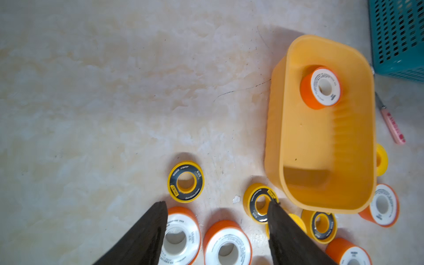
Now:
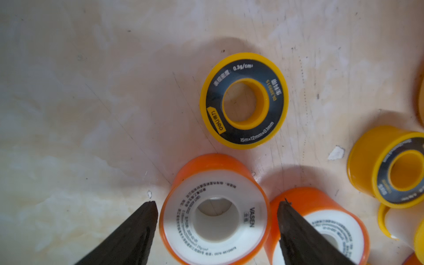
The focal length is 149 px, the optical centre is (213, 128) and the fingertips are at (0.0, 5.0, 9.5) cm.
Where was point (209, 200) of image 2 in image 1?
[173, 234]
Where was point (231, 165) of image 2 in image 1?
[181, 211]
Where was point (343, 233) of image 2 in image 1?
[238, 240]
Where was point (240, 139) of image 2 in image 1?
[185, 197]
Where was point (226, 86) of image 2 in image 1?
[178, 175]
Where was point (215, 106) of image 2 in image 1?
[174, 184]
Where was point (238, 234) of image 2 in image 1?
[186, 248]
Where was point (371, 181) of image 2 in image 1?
[248, 211]
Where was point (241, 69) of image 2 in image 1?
[183, 168]
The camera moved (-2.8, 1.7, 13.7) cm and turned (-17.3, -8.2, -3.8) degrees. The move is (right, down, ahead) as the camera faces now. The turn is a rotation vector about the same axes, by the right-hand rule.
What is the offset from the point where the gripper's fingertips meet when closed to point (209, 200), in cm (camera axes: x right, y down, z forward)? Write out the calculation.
Same point in image 1: (173, 234)
Lens distortion: small, but non-square pixels can throw off triangulation
Depth by eye ≈ 11.5 cm
Right of the camera ≈ -0.3 cm
Down from the camera ≈ 5.3 cm
Offset = (right, down, depth) − fingertips = (-0.3, 5.3, 11.5) − (0.0, 5.0, 9.5) = (-0.3, 0.3, 2.0) cm
Between the fingers? no
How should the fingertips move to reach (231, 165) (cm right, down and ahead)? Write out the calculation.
Same point in image 1: (181, 211)
Lens distortion: small
Corrected for the turn = (181, 211) rotated by (17.3, 8.2, 3.8) degrees = (202, 157)
Parallax in x = 202 − 231 = -29 px
Pixels from centre = 202 − 213 = -11 px
Depth = (focal length × move right − pixels from centre × move ahead) ÷ parallax = (149 × (-2.8) − (-11) × 13.7) ÷ (-29) = (-417.2 − (-150.7)) ÷ (-29) = -266.5 ÷ (-29) = 9.2 cm
Right of the camera ≈ 1.1 cm
Down from the camera ≈ 2.1 cm
Offset = (right, down, depth) − fingertips = (1.1, 2.1, 9.2) − (0.0, 5.0, 9.5) = (1.1, -2.9, -0.3) cm
Between the fingers? no
